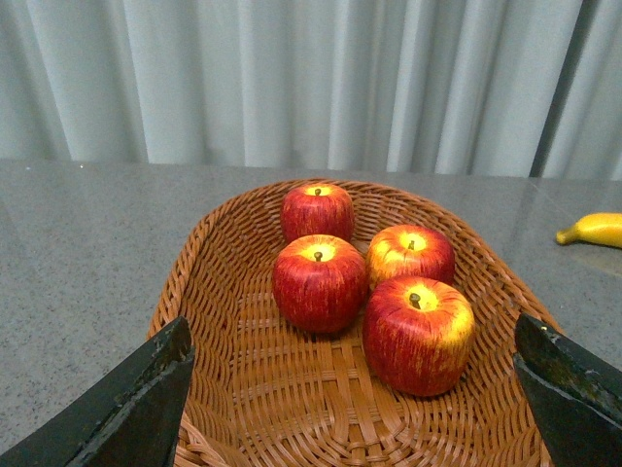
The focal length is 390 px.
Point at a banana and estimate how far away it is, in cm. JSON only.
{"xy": [594, 228], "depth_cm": 44.2}
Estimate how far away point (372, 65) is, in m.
0.600
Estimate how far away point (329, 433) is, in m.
0.221
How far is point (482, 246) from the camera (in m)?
0.306
